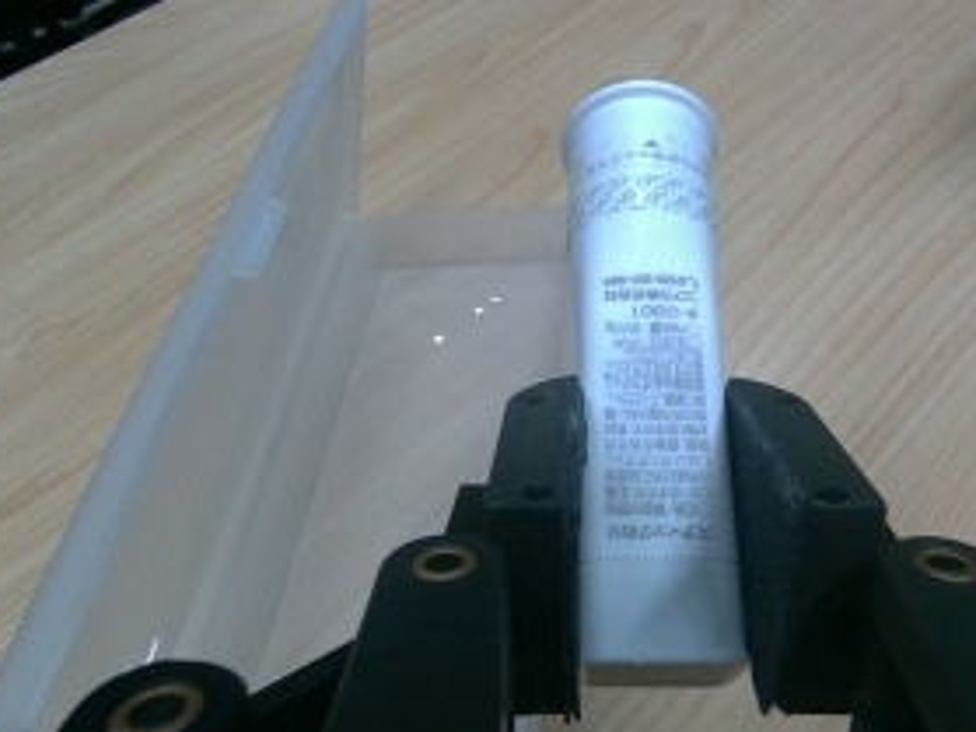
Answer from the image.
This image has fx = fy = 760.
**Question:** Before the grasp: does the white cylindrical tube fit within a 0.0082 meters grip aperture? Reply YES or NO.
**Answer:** NO.

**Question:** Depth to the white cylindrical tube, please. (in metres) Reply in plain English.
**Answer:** The picture puts the white cylindrical tube at a depth of 0.092 meters.

